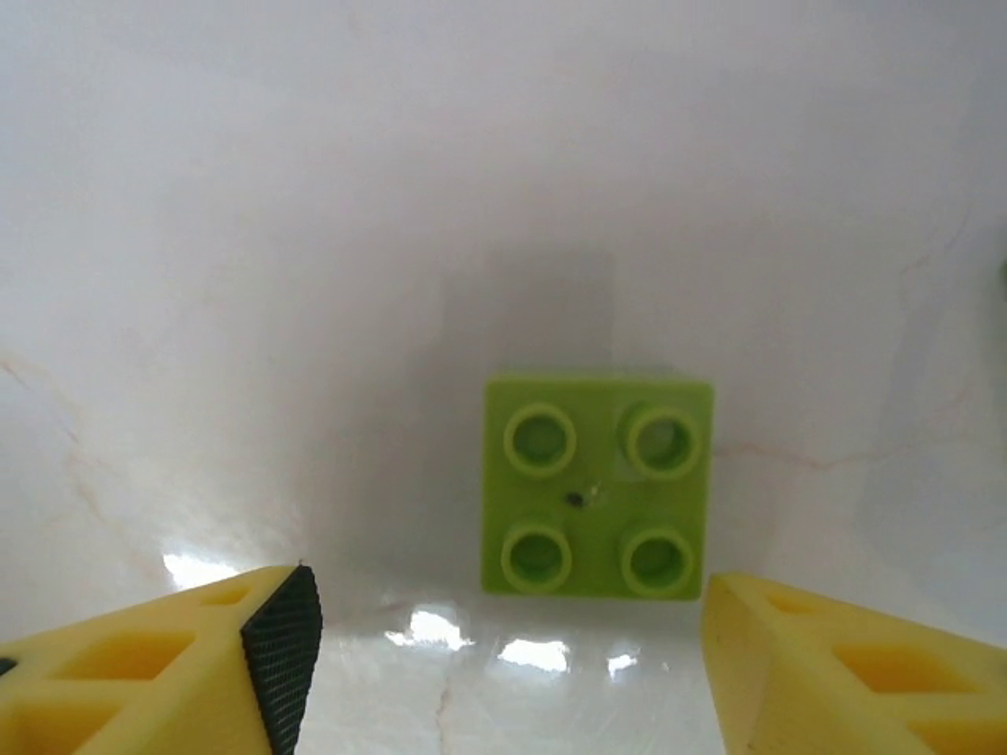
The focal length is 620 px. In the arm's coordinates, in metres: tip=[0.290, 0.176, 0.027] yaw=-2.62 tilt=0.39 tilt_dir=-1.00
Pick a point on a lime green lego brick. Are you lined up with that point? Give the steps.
Lime green lego brick: at (595, 463)
Where the gripper would land: (509, 598)
Gap right in the image ≈ 0.012 m
Gap up in the image ≈ 0.023 m
Image right, in the arm's axes = (cos(yaw), sin(yaw)) = (cos(-2.62), sin(-2.62)) = (-0.867, -0.498)
Image up, in the arm's axes = (-sin(yaw), cos(yaw)) = (0.498, -0.867)
Move = gap right × image right + gap up × image up = 0.012 × (-0.867, -0.498) + 0.023 × (0.498, -0.867) = (0.001, -0.026) m
Goal = tip + move = (0.290, 0.176) + (0.001, -0.026) = (0.291, 0.150) m
Length of the move = √(0.001² + (-0.026)²) = 0.026 m
Lined up (within 0.02 m)? 0.026 ≥ 0.02, so no
